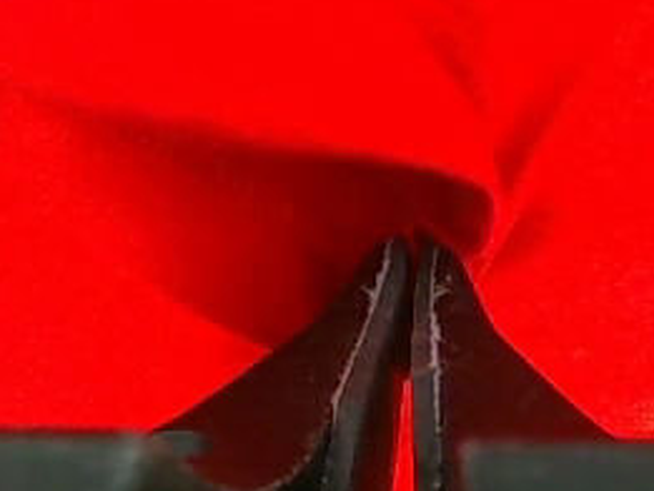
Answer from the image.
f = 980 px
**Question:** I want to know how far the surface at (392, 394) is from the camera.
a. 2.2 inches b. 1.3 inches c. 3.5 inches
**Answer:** c

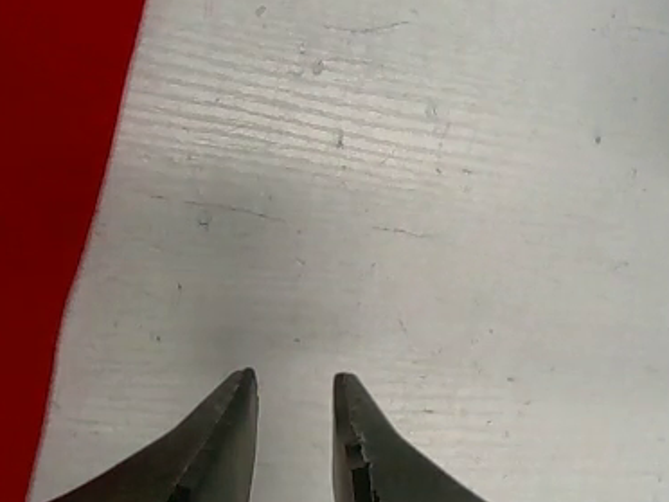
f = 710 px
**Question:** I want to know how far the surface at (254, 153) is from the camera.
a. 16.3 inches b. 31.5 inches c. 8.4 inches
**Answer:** c

